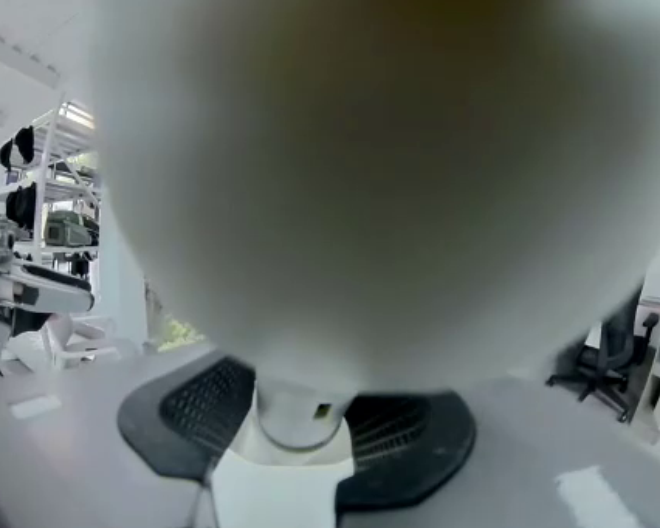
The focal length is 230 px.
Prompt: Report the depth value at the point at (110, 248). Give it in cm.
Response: The camera sees the point at (110, 248) at a depth of 114.4 centimeters.

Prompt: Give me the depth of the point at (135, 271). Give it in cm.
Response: Along the camera's viewing axis, the point at (135, 271) is 132.0 centimeters out.

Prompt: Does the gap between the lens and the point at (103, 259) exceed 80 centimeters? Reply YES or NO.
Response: YES.

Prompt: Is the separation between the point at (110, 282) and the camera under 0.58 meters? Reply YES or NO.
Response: NO.

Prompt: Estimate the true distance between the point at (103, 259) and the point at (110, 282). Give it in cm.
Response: Going straight from the point at (103, 259) to the point at (110, 282) covers 17.0 centimeters.

